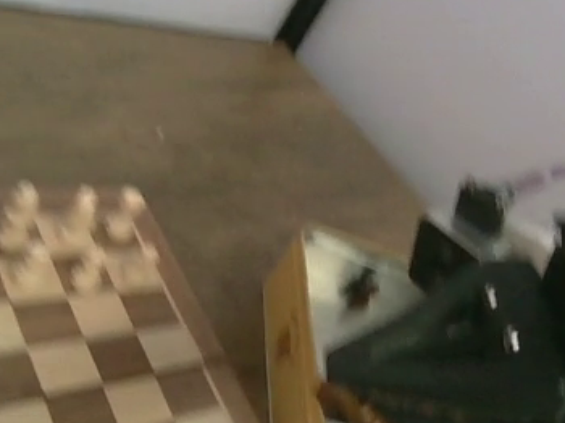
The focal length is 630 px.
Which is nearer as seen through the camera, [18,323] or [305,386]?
[18,323]

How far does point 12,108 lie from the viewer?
489 mm

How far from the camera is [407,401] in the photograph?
0.689 feet

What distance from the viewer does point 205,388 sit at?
35.9 centimetres

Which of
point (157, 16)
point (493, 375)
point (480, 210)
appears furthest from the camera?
point (157, 16)

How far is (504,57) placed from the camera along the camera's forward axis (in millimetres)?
705

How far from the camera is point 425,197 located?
79.0 cm

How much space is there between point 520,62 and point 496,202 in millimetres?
474

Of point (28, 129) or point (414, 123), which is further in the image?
point (414, 123)

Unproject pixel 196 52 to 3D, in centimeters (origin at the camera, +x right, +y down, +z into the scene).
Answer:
(-9.4, -17.4, 71.1)

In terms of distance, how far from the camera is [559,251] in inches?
8.75

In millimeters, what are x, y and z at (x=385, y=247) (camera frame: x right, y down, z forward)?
(101, 36, 618)

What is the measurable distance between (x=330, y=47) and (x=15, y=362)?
664 millimetres

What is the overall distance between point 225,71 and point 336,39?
0.218 m

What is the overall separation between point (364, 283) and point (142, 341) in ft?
0.676

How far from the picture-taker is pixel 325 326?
0.479m

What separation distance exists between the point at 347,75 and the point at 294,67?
0.080 metres

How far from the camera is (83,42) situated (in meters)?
0.606

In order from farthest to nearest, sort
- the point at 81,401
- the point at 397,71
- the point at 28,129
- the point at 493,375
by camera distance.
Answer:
the point at 397,71 > the point at 28,129 > the point at 81,401 > the point at 493,375

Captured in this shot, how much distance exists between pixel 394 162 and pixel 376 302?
0.336 meters

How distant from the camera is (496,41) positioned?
2.328ft

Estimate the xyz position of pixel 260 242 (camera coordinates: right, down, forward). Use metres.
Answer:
(-0.018, 0.026, 0.526)

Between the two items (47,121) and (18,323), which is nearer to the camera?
(18,323)
